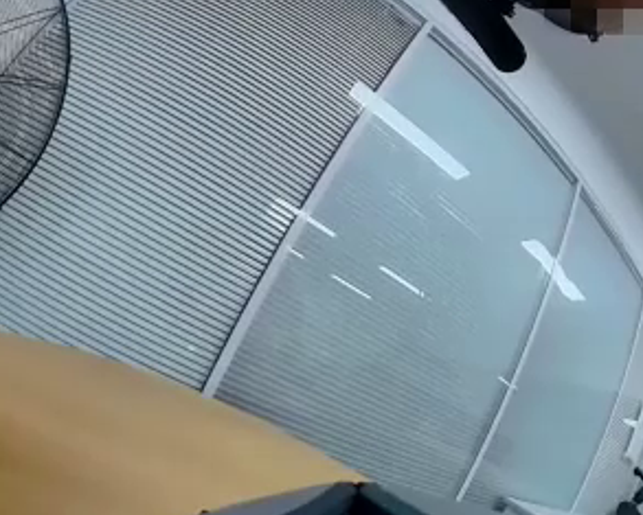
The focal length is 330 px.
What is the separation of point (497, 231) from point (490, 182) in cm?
20.3

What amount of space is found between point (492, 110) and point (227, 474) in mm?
1619

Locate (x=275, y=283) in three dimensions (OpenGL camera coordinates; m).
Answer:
(-0.136, -0.075, -0.970)

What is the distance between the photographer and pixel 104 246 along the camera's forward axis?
85.0cm

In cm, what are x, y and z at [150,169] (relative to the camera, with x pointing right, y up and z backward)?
(-48.9, 26.3, -91.5)

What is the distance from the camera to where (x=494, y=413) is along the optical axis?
1.170 m

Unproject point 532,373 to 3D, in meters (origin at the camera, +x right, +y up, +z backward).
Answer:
(0.953, -0.497, -1.253)

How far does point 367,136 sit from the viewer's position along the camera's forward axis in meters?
1.124

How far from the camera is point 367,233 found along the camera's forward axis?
107.9cm

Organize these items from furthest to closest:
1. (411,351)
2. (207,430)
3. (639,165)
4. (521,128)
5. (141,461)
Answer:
1. (639,165)
2. (521,128)
3. (411,351)
4. (207,430)
5. (141,461)

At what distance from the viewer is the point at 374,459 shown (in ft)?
3.243

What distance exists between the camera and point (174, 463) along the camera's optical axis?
1.214ft

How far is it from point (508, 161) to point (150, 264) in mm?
1429

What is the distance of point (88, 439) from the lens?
32.2 centimetres

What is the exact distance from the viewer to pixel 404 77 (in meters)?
1.208

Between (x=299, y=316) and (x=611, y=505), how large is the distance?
272.7 cm

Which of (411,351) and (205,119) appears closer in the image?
(205,119)

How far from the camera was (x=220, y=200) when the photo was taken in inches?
37.88

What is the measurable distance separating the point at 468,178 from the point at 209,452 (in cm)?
126.0

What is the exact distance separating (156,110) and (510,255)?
1.384 m

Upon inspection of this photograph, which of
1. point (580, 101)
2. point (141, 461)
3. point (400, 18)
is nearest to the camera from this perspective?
point (141, 461)

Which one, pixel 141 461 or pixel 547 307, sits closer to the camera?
pixel 141 461

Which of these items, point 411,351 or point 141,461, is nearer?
point 141,461
